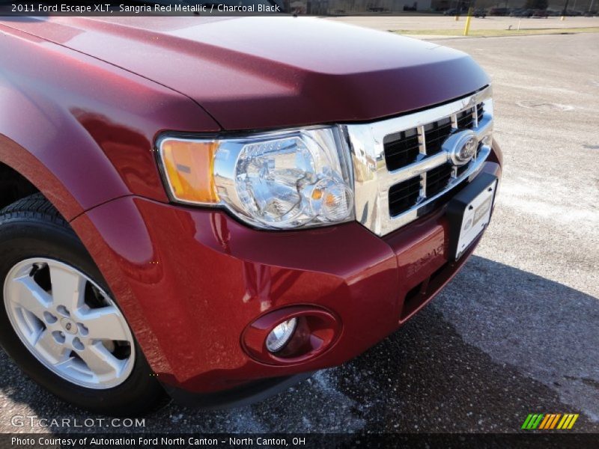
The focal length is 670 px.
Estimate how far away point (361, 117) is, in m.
1.705
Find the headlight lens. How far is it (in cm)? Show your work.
Location: (264, 176)
Edge pixels: (162, 166), (350, 184)
Apparent size = √((350 - 162)² + (184 - 166)²) = 189 px
Real size ≈ 45.9 cm
Distance from the camera = focal length · real size / apparent size = 670 · 45.9 / 189 = 162.7 cm
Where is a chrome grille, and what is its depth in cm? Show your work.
Location: (413, 159)
Edge pixels: (356, 206), (490, 98)
Apparent size = √((490 - 356)² + (206 - 98)²) = 172 px
Real size ≈ 47.7 cm
Distance from the camera = focal length · real size / apparent size = 670 · 47.7 / 172 = 185.8 cm
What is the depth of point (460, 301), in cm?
276.0
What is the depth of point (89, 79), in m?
1.669
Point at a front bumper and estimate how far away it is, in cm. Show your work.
Location: (254, 279)
Edge pixels: (110, 285), (454, 273)
Apparent size = √((454 - 110)² + (285 - 273)²) = 344 px
Real size ≈ 85.1 cm
Distance from the camera = focal length · real size / apparent size = 670 · 85.1 / 344 = 165.7 cm
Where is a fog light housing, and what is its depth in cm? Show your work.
Location: (291, 334)
Edge pixels: (242, 344), (341, 325)
Apparent size = √((341 - 242)² + (344 - 325)²) = 101 px
Real size ≈ 26.1 cm
Distance from the camera = focal length · real size / apparent size = 670 · 26.1 / 101 = 173.1 cm
